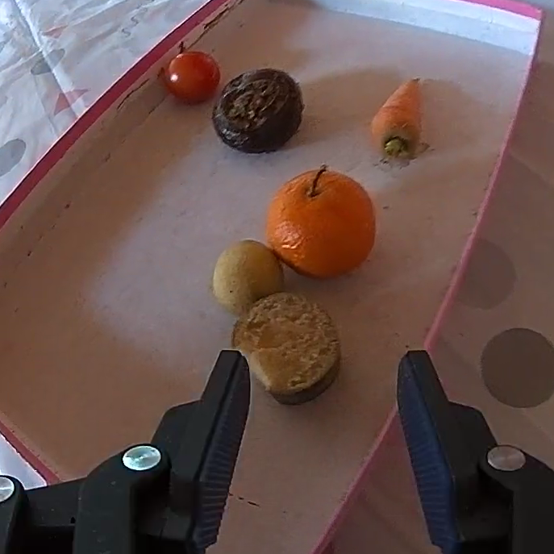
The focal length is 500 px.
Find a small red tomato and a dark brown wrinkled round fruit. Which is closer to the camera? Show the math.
Small red tomato: at (192, 74), depth ≈ 24.4 cm
Dark brown wrinkled round fruit: at (259, 106), depth ≈ 21.7 cm
Comparison: 21.7 < 24.4
Answer: dark brown wrinkled round fruit
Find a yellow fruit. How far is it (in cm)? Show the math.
Location: (245, 274)
Opposite edges: (213, 295), (275, 255)
Span in the image = sqrt((275 - 213)^2 + (295 - 255)^2) = 74 px
Real span ≈ 2.6 cm
Distance = focal length * real span / span in the image = 500 * 2.6 / 74 = 17.6 cm
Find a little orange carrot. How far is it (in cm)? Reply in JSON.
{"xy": [397, 125], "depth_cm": 20.5}
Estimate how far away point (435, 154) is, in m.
0.22
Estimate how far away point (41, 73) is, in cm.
31.4
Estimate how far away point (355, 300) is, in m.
0.18
